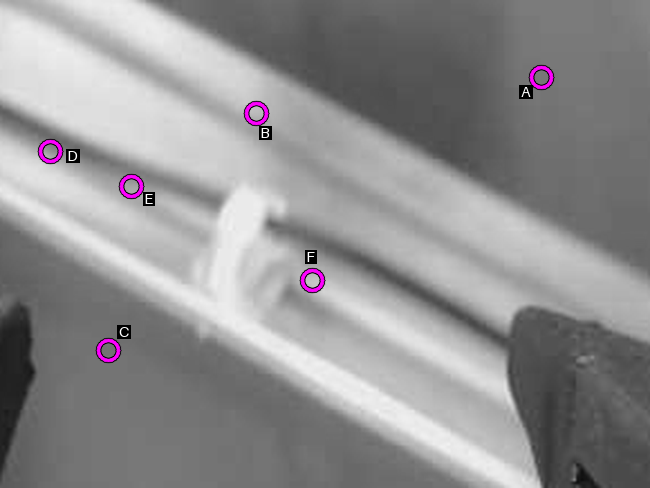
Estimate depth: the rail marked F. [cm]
The rail marked F sits 34.3 centimetres from the camera.

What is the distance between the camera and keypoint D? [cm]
From the viewpoint of this photo, keypoint D is 34.5 centimetres away.

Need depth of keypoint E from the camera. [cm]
The distance from the camera to keypoint E is 34.4 centimetres.

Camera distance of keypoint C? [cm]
The camera sees keypoint C at a depth of 35.8 centimetres.

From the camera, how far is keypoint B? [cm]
The photo places keypoint B at a depth of 35.2 centimetres.

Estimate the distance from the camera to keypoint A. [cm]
Seen from the camera, keypoint A lies at a depth of 38.3 centimetres.

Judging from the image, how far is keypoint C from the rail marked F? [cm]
The distance of keypoint C from the rail marked F is about 5.5 centimetres.

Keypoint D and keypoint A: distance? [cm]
The distance of keypoint D from keypoint A is about 12.9 centimetres.

